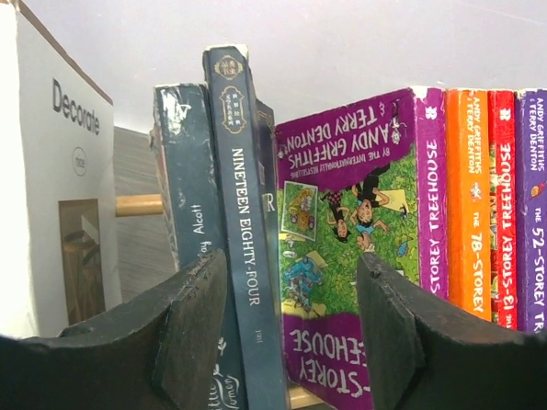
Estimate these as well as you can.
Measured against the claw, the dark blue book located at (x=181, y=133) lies left.
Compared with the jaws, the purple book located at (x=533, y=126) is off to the right.
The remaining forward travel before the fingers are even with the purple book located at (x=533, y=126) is 3.6 inches.
